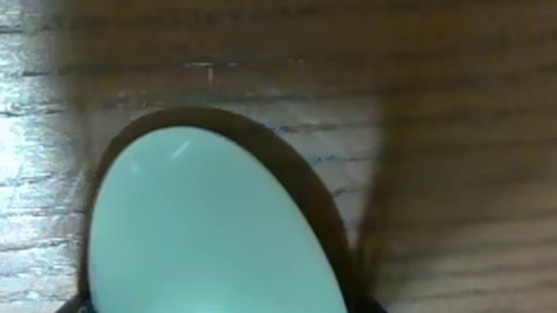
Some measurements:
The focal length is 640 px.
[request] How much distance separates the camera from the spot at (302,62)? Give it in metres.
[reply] Around 0.074 m.
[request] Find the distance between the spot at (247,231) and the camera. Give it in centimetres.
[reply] The camera is 8.2 cm from the spot at (247,231).
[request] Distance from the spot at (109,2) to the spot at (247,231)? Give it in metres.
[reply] It's about 0.033 m.
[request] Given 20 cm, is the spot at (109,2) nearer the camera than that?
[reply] yes
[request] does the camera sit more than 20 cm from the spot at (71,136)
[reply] no
